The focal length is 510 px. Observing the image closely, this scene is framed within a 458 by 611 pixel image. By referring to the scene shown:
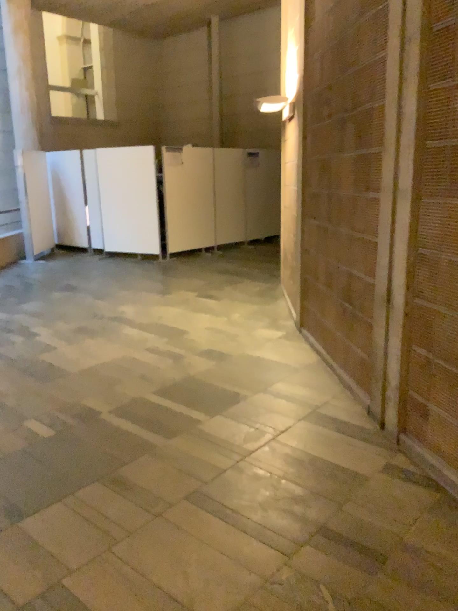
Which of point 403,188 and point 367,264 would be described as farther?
point 367,264

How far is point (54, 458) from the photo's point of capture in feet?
8.99

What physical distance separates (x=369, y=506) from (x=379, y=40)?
2381 mm

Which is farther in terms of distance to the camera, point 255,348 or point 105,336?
point 105,336

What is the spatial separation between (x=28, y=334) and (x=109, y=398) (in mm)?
1764

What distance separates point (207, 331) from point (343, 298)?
154 cm

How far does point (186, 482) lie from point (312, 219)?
8.58 ft

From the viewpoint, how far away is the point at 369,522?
2.20m

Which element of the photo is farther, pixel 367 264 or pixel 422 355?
pixel 367 264

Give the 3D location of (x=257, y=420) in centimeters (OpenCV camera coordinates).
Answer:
(18, 74, 312)

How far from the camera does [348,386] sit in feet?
11.7

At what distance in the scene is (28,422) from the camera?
3.14 meters

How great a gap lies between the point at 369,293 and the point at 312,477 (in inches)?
46.2

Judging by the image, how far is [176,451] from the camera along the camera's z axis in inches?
110

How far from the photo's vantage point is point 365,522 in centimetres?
220

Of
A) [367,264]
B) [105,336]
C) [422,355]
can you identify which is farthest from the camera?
[105,336]

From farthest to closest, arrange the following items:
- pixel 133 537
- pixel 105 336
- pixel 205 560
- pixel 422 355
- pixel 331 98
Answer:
pixel 105 336, pixel 331 98, pixel 422 355, pixel 133 537, pixel 205 560

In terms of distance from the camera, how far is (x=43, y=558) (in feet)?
6.66

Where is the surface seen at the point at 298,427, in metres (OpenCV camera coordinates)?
(0.42, 0.76, 3.03)

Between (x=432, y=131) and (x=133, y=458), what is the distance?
2.20m

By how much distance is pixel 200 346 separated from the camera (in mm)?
4418

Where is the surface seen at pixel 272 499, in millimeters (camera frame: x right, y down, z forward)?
(204, 927, 2371)

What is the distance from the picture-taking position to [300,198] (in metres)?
4.74
